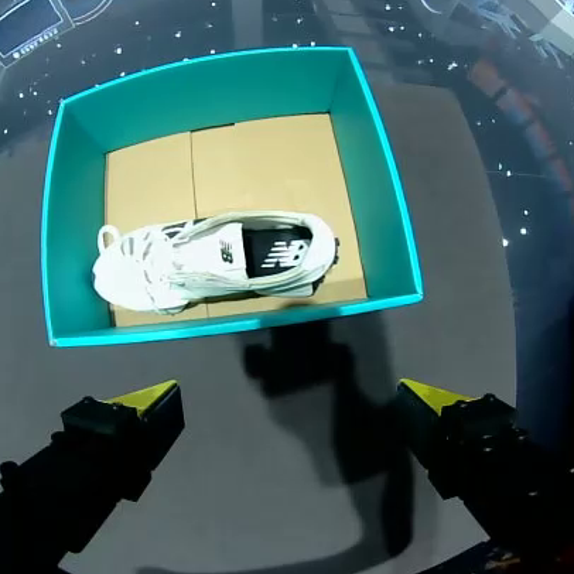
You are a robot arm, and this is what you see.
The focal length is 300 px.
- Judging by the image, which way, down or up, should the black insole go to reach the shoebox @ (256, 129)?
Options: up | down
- up
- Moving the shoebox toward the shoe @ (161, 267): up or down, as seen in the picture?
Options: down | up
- down
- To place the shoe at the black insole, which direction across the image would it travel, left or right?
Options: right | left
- right
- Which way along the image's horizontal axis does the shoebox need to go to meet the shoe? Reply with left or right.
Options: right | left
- left
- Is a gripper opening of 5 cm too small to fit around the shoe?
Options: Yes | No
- Yes
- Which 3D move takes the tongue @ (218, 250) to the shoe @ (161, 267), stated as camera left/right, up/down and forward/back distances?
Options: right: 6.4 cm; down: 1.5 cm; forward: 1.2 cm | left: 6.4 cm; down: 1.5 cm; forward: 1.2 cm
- left: 6.4 cm; down: 1.5 cm; forward: 1.2 cm
